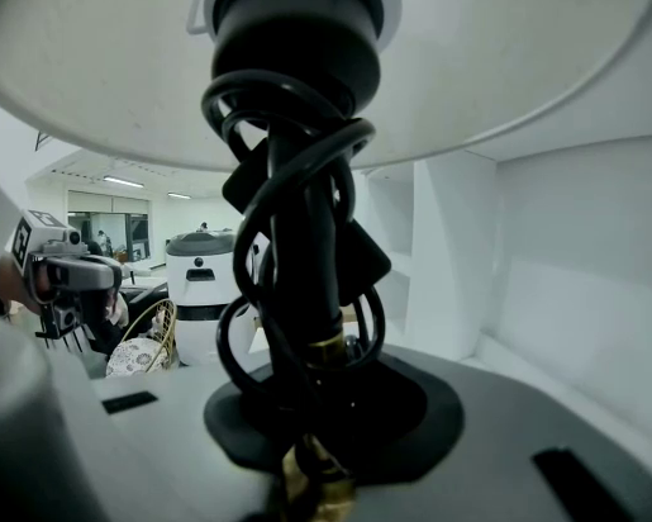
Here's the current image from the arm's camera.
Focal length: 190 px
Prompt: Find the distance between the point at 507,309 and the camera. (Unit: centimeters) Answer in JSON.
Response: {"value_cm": 32.9}

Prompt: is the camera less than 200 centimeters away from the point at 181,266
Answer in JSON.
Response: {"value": true}

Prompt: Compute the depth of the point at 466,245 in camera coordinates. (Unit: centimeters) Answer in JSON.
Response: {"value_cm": 32.1}

